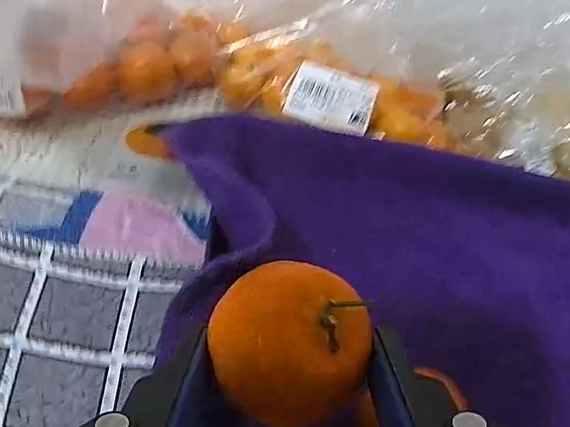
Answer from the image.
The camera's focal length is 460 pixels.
gripper opening for the orange at (289, 335): 40 mm
lens-to-purple towel distance: 238 mm
range to the orange at (289, 335): 100 mm
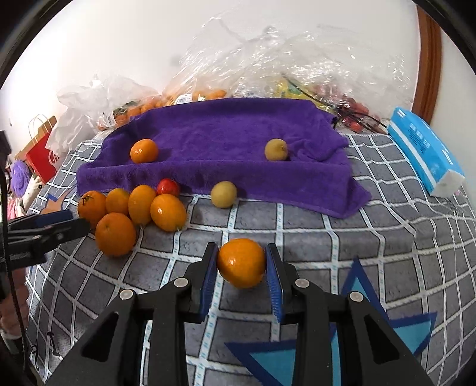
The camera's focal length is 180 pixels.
gripper opening for the yellow fruit at (223, 192): 24 mm
lens-to-yellow fruit at (223, 192) distance: 163 mm
range to the orange at (242, 260): 100 mm
